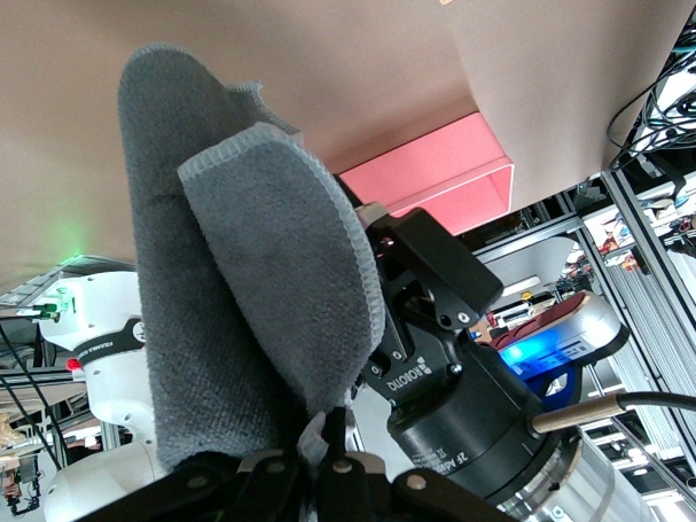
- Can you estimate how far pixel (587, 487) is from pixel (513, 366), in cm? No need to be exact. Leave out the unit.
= 7
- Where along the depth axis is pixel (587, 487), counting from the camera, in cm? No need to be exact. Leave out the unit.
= 23
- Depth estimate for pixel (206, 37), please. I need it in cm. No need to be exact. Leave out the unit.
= 41
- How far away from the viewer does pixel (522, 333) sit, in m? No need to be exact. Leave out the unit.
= 0.27
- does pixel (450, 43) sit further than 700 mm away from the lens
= No.
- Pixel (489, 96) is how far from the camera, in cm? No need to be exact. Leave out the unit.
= 66
